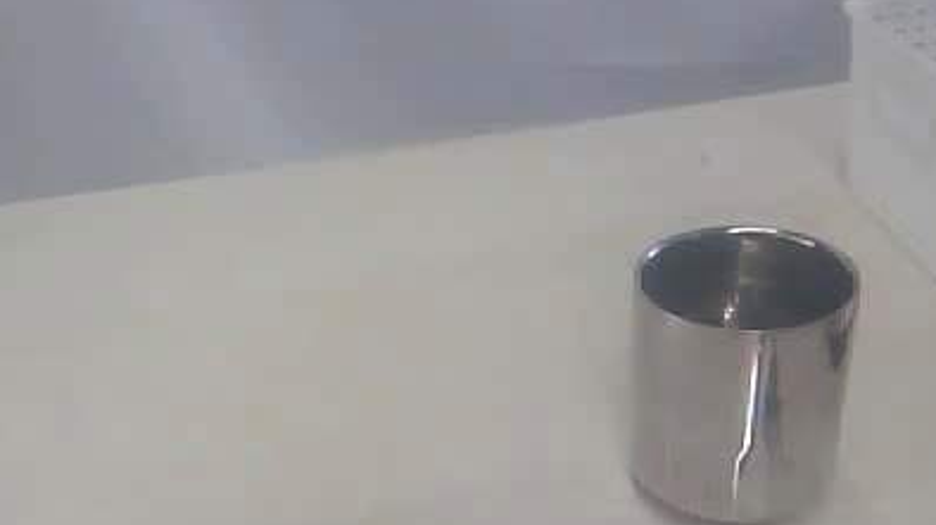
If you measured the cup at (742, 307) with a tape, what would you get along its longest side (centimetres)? approx. 9.4 centimetres
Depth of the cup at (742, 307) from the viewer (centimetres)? approx. 38.2 centimetres
